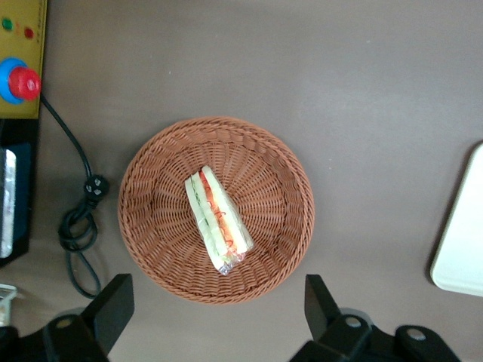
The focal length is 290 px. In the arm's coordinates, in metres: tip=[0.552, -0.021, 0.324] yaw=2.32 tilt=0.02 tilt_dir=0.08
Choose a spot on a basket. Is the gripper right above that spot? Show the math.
Basket: at (260, 173)
Going straight down, the gripper lands at: (237, 183)
Error right in the picture ≈ 0.036 m
Error up in the picture ≈ 0.014 m
Picture right, in the arm's axes = (cos(yaw), sin(yaw)) = (cos(2.32), sin(2.32)) = (-0.681, 0.732)
Picture up, in the arm's axes = (-sin(yaw), cos(yaw)) = (-0.732, -0.681)
Move = error right × picture right + error up × picture up = 0.036 × (-0.681, 0.732) + 0.014 × (-0.732, -0.681) = (-0.035, 0.017) m
New position = tip + move = (0.552, -0.021) + (-0.035, 0.017) = (0.517, -0.004) m
Length of the move = √((-0.035)² + 0.017²) = 0.039 m
Lined up (within 0.02 m)? 0.039 ≥ 0.02, so no
